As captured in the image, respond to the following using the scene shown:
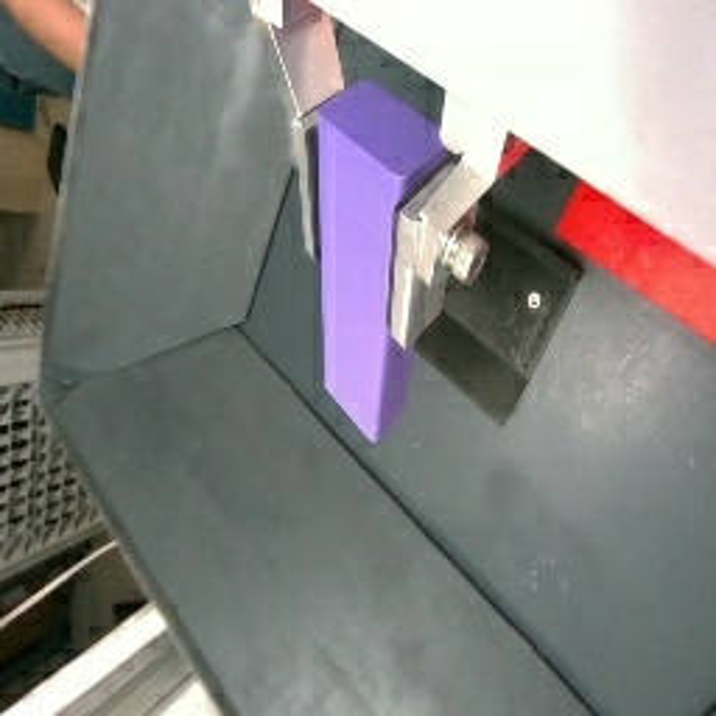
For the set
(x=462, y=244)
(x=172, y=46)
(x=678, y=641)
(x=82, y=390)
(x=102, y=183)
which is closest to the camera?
(x=462, y=244)

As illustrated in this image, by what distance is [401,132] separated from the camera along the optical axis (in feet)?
0.393

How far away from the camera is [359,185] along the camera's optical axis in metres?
0.122

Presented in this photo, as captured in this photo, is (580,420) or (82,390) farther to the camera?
(82,390)

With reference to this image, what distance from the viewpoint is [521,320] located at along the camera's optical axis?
0.362m

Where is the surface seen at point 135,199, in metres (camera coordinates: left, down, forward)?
(0.227, -0.126, 0.460)

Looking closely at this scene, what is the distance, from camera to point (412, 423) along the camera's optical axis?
429mm

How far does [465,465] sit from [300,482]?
167 mm

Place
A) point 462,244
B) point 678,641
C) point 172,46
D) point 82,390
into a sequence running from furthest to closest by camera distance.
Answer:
point 82,390, point 172,46, point 678,641, point 462,244

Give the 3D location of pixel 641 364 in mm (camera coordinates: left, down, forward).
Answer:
(-220, 4, 326)

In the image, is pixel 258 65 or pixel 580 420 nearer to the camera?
pixel 580 420

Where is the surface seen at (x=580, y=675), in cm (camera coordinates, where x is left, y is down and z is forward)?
(-19.6, 20.3, 36.8)

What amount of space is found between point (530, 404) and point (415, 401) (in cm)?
10.5

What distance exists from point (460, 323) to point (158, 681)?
385 millimetres

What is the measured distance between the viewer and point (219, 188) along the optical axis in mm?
466

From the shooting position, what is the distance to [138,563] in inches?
17.39

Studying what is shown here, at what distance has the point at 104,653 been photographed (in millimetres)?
413

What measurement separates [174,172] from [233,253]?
0.283 ft

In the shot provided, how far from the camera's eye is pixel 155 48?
0.412 m

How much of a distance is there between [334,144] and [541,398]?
11.91 inches

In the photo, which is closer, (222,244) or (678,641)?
(678,641)

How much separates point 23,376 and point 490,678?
1100 millimetres

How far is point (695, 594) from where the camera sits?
0.322 meters
